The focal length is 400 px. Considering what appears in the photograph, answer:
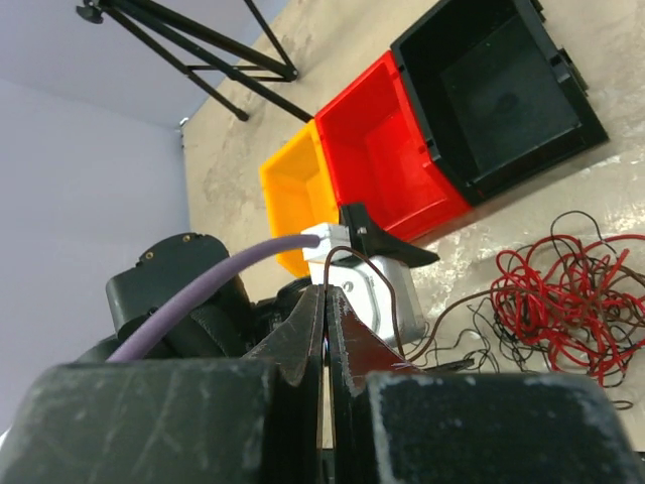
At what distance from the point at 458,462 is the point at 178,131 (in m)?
1.104

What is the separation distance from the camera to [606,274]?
0.314 m

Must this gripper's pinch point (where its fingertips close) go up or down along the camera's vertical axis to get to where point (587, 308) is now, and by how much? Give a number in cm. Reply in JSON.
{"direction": "down", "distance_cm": 3.0}

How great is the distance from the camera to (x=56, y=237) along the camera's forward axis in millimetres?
749

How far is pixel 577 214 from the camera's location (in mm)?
339

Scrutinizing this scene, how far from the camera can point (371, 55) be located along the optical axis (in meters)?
0.524

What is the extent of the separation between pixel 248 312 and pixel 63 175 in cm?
76.4

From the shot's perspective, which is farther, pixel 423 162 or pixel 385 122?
pixel 385 122

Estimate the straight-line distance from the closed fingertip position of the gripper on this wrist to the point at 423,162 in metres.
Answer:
0.249

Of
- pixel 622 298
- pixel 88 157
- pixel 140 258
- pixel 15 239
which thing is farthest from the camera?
pixel 88 157

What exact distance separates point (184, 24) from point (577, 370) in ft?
1.853

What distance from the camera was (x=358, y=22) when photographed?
0.546 meters

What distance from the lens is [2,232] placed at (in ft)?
2.275

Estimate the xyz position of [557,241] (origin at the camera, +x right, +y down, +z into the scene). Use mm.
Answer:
(201, -6, 349)

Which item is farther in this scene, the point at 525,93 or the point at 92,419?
the point at 525,93

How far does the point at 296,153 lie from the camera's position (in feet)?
1.717

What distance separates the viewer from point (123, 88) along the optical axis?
0.847 m

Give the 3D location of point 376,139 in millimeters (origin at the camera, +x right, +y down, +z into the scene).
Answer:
(58, -138, 503)

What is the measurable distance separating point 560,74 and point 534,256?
0.512 feet

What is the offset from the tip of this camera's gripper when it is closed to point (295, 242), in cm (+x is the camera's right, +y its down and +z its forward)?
(-1.4, -2.0, 2.3)

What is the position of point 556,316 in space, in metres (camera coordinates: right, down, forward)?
(0.191, 0.057, 0.331)

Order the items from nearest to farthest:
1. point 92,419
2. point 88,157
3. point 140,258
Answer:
point 92,419 < point 140,258 < point 88,157

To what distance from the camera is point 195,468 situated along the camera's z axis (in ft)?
0.094

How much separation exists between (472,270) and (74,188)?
2.580 ft

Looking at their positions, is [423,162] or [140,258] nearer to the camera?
[140,258]

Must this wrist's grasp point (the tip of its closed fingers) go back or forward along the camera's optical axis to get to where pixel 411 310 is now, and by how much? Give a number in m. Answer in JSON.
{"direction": "forward", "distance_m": 0.039}

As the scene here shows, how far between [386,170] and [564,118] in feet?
0.654
